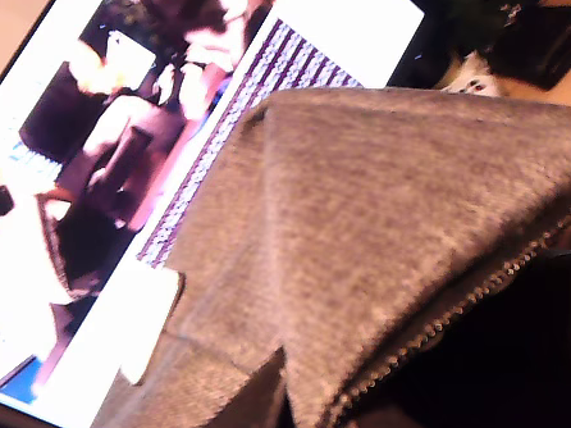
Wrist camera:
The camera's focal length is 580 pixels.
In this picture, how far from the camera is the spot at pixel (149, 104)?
51.8 centimeters
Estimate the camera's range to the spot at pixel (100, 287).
51.0 centimeters
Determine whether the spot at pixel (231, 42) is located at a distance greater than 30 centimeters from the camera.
Yes
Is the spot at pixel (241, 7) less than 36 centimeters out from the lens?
No
